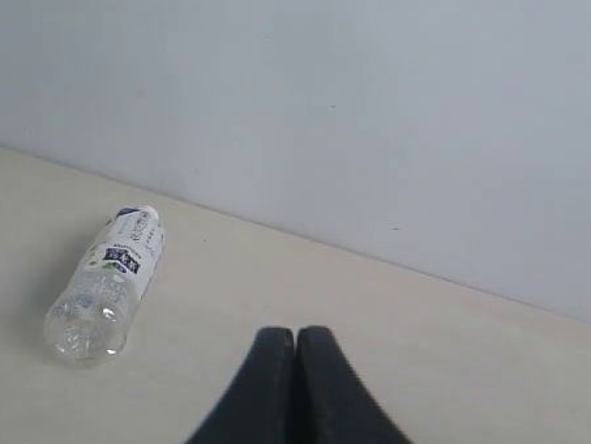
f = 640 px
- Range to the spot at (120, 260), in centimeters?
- 55.8 cm
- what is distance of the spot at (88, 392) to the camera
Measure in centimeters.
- 50.0 cm
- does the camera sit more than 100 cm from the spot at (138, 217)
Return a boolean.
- false
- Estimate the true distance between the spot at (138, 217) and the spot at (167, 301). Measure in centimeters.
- 8.8 cm
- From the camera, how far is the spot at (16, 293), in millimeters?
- 589 mm
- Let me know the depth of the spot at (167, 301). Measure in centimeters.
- 60.1 cm
